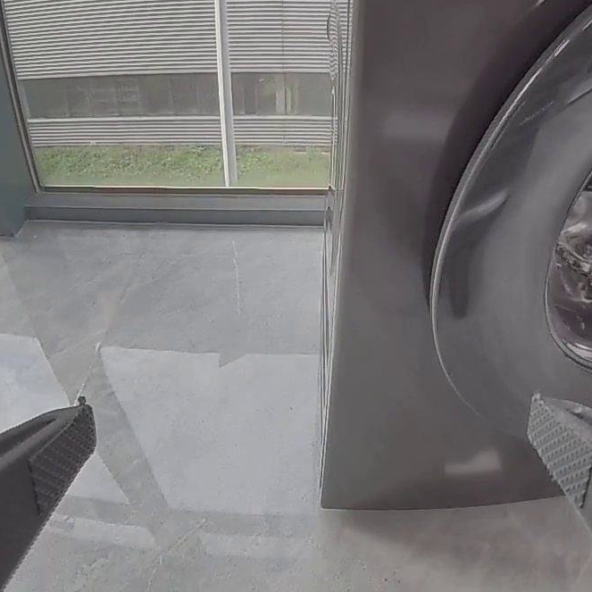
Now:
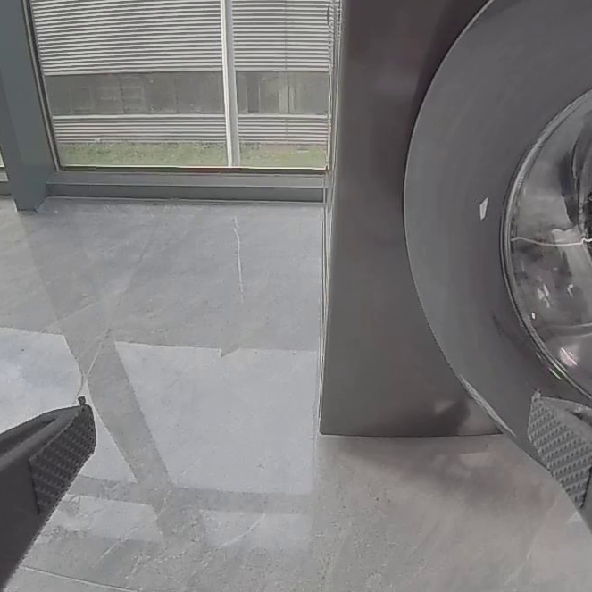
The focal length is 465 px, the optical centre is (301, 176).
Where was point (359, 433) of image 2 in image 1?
[364, 506]
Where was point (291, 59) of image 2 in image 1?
[289, 59]
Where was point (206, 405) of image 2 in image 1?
[194, 470]
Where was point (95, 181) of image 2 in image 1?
[76, 203]
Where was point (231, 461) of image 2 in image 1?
[222, 536]
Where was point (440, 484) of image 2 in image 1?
[456, 560]
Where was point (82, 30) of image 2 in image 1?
[58, 41]
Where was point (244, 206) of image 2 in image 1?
[236, 231]
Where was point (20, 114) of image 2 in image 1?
out of view
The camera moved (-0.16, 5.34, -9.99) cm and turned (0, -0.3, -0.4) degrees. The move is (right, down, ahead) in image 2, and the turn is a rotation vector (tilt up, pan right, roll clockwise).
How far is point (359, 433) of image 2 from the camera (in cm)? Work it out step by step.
Match in image 1: (364, 506)
Lens distortion: too large to triangulate
Depth: about 61.4 cm
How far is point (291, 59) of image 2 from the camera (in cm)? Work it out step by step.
Match in image 1: (289, 59)
Lens distortion: small
With the camera's turn undone = (289, 59) rotated by (0, 0.3, 0.4) degrees = (292, 59)
Disparity in x = 292 - 291 = 1 px, too small to triangulate
Depth: about 112.1 cm
